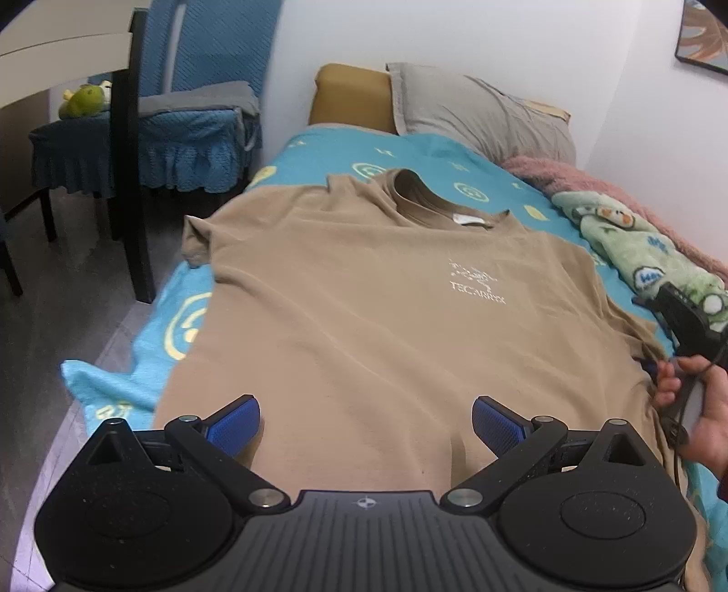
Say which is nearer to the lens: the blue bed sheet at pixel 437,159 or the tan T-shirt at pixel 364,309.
The tan T-shirt
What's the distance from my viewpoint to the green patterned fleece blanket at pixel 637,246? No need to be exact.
0.55 m
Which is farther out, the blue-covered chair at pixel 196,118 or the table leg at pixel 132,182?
The blue-covered chair
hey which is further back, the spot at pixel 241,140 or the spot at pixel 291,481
The spot at pixel 241,140
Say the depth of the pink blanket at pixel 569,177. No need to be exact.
0.74 m
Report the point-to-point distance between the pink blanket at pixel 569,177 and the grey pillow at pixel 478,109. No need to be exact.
0.34 m
